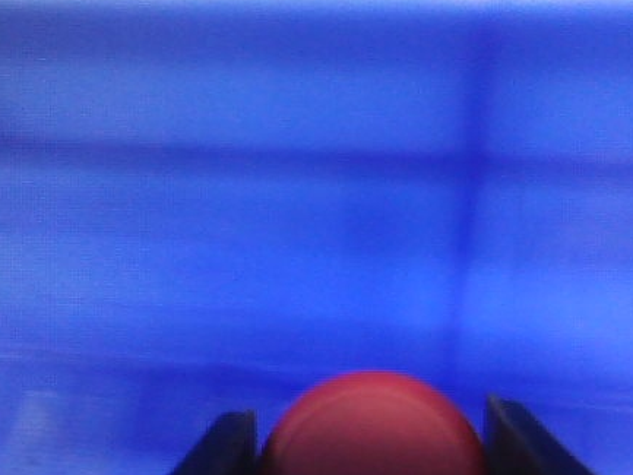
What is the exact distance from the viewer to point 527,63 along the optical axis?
0.064m

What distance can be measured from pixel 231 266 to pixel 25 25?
0.057 meters

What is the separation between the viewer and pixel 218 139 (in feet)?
0.274

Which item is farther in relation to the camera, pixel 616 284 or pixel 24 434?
pixel 24 434

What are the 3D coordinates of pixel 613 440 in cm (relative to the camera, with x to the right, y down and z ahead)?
(7.4, 5.1, 17.3)

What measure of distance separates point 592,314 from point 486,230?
0.126 feet

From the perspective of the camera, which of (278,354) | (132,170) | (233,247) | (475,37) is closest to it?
(475,37)

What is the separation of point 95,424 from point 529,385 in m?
0.115

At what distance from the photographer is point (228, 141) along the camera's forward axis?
3.29 inches

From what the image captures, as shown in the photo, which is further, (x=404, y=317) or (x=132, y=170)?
(x=404, y=317)

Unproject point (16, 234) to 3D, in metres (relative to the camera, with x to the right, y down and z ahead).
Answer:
(-0.050, 0.000, 0.124)

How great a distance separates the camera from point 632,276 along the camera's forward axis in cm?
10.3

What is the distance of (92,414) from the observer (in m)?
0.198

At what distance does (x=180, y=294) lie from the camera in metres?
0.140

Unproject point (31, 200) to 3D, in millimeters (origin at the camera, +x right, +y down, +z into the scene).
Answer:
(-42, -5, 109)

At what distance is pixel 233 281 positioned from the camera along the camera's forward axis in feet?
0.422

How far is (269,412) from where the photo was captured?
0.189 m

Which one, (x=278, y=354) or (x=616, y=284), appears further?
(x=278, y=354)

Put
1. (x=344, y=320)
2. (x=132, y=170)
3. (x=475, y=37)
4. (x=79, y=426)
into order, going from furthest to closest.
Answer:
(x=79, y=426) > (x=344, y=320) > (x=132, y=170) > (x=475, y=37)

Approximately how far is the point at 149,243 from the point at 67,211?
0.043 feet

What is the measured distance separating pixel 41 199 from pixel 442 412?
0.218 ft

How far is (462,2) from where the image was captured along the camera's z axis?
5.9cm
